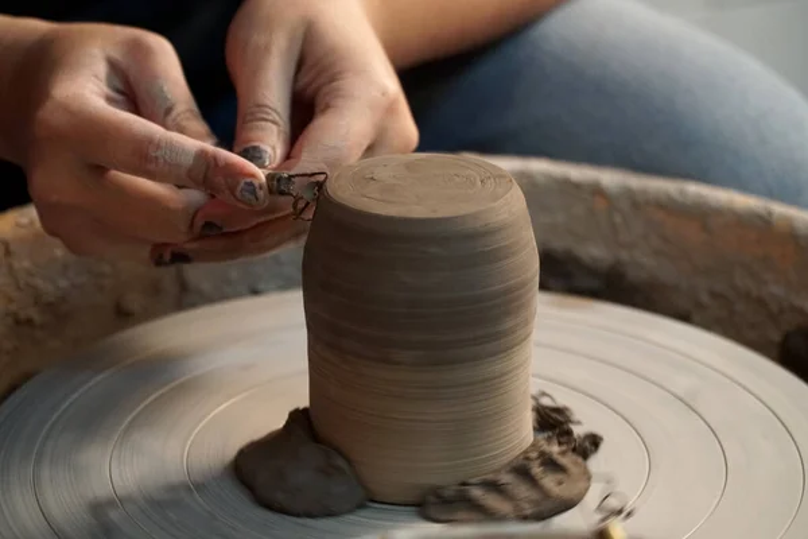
distance from the point at column 632, row 357 to the clay pot seen at column 422, row 321 = 0.17 m
camera depth of the clay pot seen at column 422, row 321 = 0.63 m
the point at column 632, row 357 camera range = 0.78 m
